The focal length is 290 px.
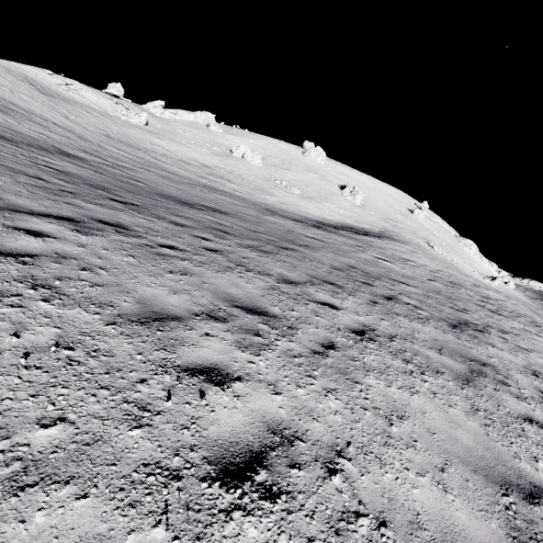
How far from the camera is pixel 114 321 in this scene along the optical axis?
3.44 m

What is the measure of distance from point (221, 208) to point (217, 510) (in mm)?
16226

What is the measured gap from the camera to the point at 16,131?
1566 centimetres

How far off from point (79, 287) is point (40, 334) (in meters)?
1.11

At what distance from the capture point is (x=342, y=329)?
18.9ft

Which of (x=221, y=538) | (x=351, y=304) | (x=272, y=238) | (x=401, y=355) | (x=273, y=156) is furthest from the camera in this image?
(x=273, y=156)

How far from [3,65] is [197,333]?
203 feet

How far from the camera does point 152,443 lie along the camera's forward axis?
2.28 metres

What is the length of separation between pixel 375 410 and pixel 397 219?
75.1 meters

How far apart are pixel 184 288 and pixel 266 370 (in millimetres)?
2086

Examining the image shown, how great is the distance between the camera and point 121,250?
5.50 meters

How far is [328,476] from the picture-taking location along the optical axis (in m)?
2.59

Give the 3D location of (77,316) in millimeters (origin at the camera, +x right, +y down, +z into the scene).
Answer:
(-2167, 504, 3283)

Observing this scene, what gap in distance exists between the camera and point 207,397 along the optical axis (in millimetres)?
2900

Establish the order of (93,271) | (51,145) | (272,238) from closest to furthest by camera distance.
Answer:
1. (93,271)
2. (272,238)
3. (51,145)

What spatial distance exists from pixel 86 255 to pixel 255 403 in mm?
3696

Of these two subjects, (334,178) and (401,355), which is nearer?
(401,355)

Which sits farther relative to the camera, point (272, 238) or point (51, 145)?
point (51, 145)

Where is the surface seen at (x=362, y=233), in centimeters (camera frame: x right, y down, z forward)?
(1112, -459, 3597)

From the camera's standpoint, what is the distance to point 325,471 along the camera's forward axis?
2.62m

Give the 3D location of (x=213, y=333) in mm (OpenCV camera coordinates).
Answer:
(-781, 845, 3958)

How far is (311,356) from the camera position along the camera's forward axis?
14.3 ft

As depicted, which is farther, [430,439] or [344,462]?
[430,439]
